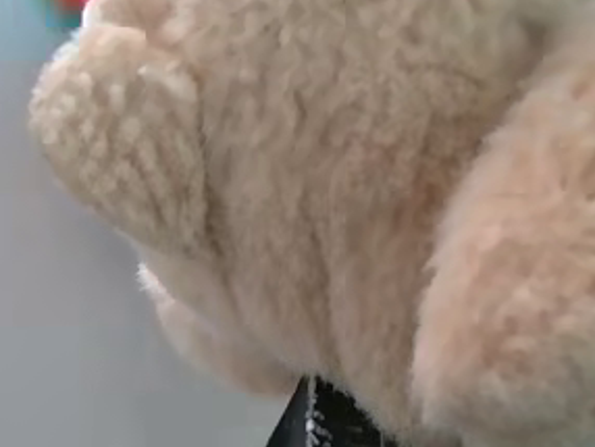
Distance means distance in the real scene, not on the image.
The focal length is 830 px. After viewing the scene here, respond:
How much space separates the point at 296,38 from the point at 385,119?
0.034 ft

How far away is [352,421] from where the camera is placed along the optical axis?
66mm

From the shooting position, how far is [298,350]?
7.1cm

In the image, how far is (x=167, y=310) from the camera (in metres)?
0.085

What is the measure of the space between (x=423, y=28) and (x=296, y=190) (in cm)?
1.6

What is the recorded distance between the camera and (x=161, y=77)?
0.069 m

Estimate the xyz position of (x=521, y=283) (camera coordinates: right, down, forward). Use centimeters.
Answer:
(1.5, 0.4, 5.5)

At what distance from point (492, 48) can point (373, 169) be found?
0.013m

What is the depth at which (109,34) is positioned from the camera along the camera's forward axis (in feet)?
0.236

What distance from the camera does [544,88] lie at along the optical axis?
0.203 ft

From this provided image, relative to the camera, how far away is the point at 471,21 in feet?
0.214

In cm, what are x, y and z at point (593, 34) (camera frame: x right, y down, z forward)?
(2.3, -1.4, 6.3)

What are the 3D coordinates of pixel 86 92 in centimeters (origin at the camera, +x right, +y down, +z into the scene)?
(-1.7, -1.1, 6.9)

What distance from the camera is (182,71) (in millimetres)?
69

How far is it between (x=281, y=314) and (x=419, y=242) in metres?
0.014

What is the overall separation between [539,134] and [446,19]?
1.3 cm

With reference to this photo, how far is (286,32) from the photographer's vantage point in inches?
2.69
